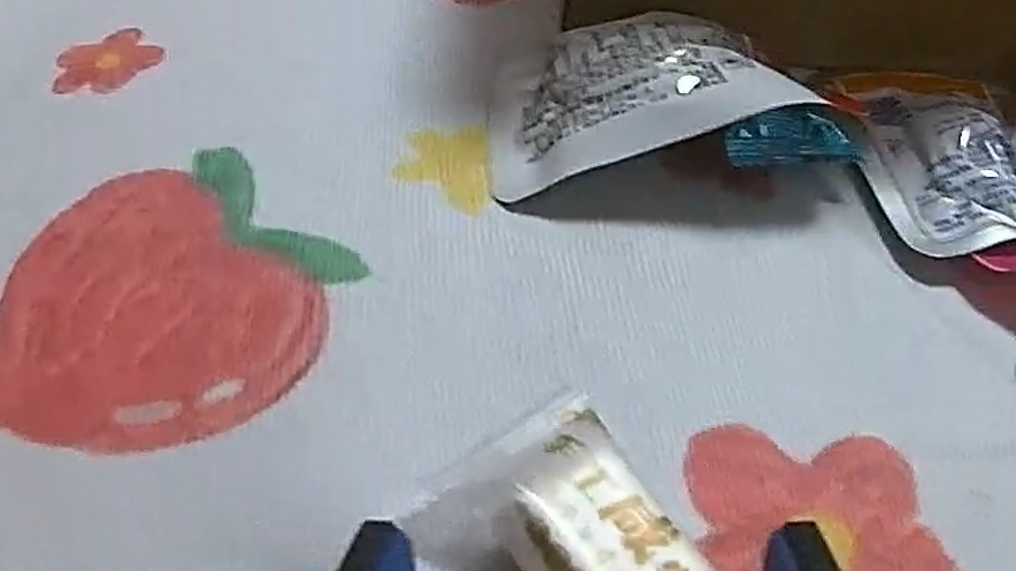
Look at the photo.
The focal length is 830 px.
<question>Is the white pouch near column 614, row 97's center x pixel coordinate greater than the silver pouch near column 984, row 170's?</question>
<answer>no</answer>
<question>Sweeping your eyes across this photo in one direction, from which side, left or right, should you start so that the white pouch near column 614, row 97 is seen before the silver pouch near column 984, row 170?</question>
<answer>left</answer>
